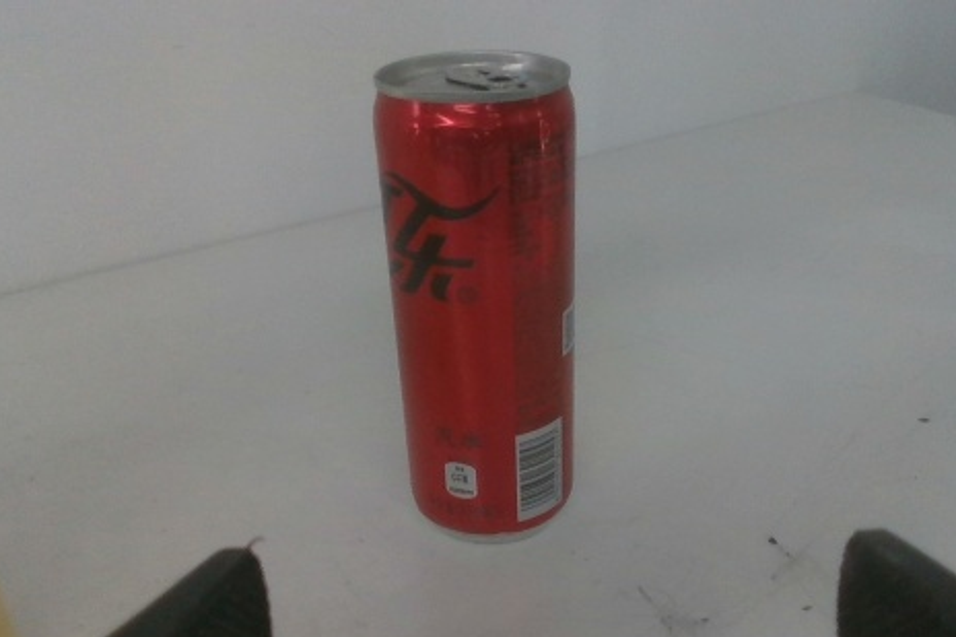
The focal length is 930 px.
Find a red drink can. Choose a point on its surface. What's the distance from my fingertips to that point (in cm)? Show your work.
Where the fingertips would meet: at (550, 614), depth ≈ 11.9 cm
Red drink can: at (474, 293), depth ≈ 26.3 cm
Ahead = object depth - fingertip depth = 26.3 - 11.9 = 14.4 cm
Right of the fingertips ≈ -1.7 cm
Down from the fingertips ≈ -5.3 cm
Straight-line distance = sqrt(ahead^2 + right^2 + down^2) = sqrt(14.4^2 + (-1.7)^2 + (-5.3)^2) = 15.4 cm
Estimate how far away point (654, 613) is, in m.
0.295
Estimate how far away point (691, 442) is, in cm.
37.7
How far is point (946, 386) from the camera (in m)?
0.401
